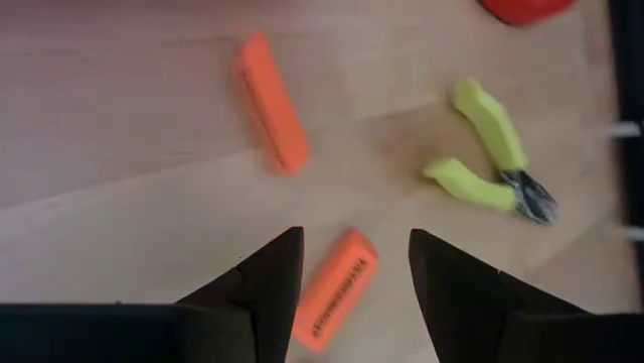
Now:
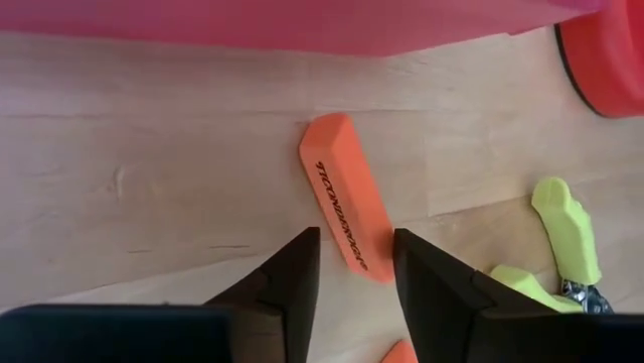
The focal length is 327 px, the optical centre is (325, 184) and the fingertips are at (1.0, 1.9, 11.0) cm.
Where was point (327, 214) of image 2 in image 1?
[256, 123]
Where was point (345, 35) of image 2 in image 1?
out of view
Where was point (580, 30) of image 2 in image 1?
out of view
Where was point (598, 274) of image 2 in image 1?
[523, 158]
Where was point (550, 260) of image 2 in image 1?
[483, 155]
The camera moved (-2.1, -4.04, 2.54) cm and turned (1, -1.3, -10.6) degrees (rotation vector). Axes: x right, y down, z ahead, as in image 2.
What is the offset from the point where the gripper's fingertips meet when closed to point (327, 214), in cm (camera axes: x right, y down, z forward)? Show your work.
In image 1: (256, 123)
Lens distortion: small
Corrected for the turn = (256, 123) rotated by (-1, 1.3, 10.6) degrees = (276, 118)
Disparity in y = 118 - 214 = -96 px
Pixels from centre = 118 - 184 = -66 px
Depth = (focal length * move down - pixels from centre * move ahead) / disparity = (327 * (-4.04) - (-66) * 2.54) / (-96) = (-1321.08 - (-167.64)) / (-96) = -1153.44 / (-96) = 12.0 cm
Right of the camera = (x - centre x) * depth / focal length = (327 - 325) * 12.0 / 327 = 0.1 cm
Down from the camera = (y - centre y) * depth / focal length = (214 - 184) * 12.0 / 327 = 1.1 cm
From the fingertips = (right, down, depth) - fingertips = (0.1, 1.1, 12.0) - (1.0, 1.9, 11.0) = (-0.9, -0.8, 1.0) cm
Would closing now pinch that exact spot? maybe
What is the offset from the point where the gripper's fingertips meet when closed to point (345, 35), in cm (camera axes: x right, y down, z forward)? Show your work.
In image 1: out of view, so can't triangulate
Estimated depth ≈ 9.6 cm
Right of the camera = (x - centre x) * depth / focal length = (345 - 325) * 9.6 / 327 = 0.6 cm
Down from the camera = (y - centre y) * depth / focal length = (35 - 184) * 9.6 / 327 = -4.4 cm
From the fingertips = (right, down, depth) - fingertips = (0.6, -4.4, 9.6) - (1.0, 1.9, 11.0) = (-0.4, -6.3, -1.4) cm
Would closing now pinch that exact spot? no
